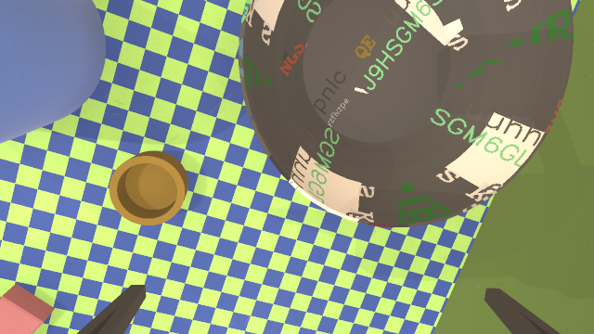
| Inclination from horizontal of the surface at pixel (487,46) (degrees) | 51 |
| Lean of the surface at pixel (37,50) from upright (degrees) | 3 |
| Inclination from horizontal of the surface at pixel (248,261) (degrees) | 0 |
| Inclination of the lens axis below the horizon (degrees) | 75 |
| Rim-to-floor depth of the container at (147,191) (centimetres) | 1.2 |
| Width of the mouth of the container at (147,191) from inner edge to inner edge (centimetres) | 2.6 |
